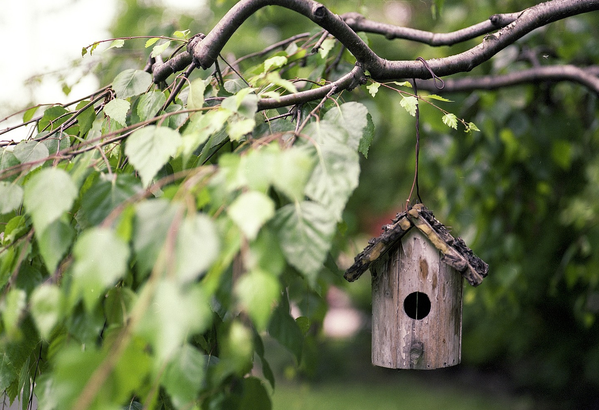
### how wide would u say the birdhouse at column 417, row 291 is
That'd be about 163 mm.

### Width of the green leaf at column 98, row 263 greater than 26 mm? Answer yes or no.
Yes

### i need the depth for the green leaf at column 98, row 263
The camera is 545 mm from the green leaf at column 98, row 263.

